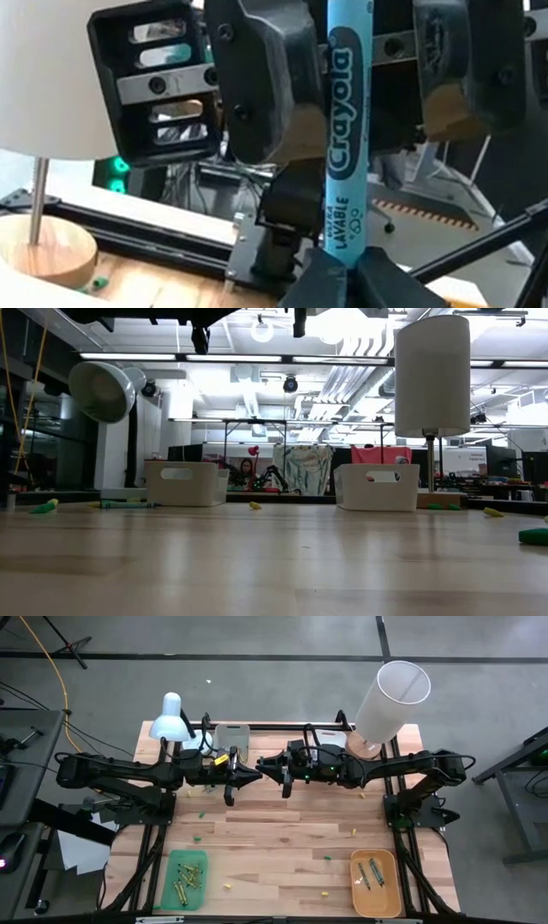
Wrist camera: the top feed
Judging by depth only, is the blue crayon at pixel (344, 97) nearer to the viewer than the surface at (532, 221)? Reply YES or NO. YES
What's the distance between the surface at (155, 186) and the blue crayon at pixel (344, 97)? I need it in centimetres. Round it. approximately 221 cm
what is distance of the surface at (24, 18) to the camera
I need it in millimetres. approximately 437 mm
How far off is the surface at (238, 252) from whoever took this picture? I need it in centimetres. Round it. approximately 68 cm
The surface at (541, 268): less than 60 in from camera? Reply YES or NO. YES
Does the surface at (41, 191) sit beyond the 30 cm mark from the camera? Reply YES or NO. YES
